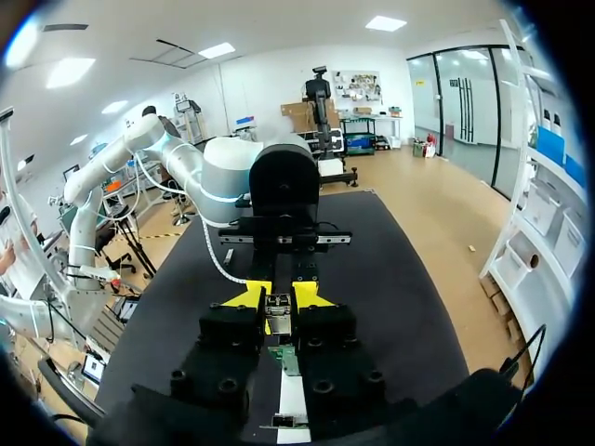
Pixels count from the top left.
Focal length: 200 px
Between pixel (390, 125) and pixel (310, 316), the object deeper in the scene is pixel (390, 125).
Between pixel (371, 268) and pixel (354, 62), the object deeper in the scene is pixel (354, 62).
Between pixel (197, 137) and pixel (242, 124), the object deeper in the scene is pixel (197, 137).
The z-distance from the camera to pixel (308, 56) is 3.0 metres.
